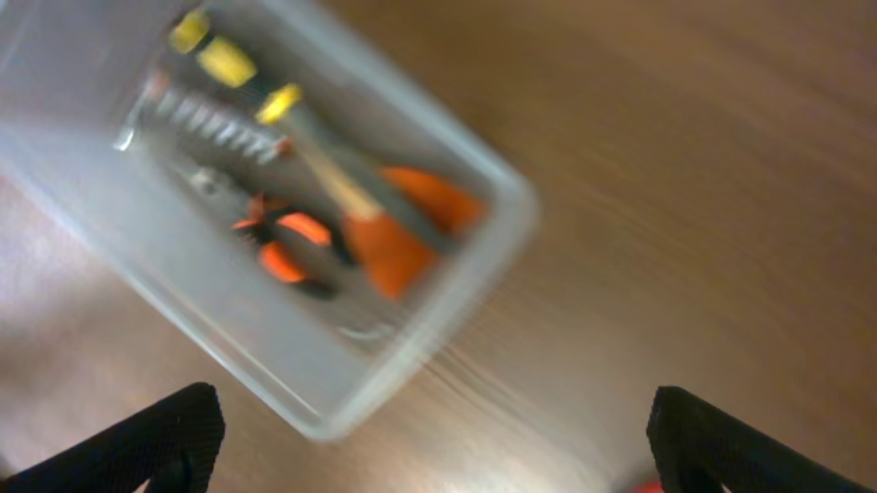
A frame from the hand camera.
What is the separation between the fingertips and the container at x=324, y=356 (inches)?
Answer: about 10.7 inches
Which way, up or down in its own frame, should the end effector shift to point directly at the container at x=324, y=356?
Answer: down
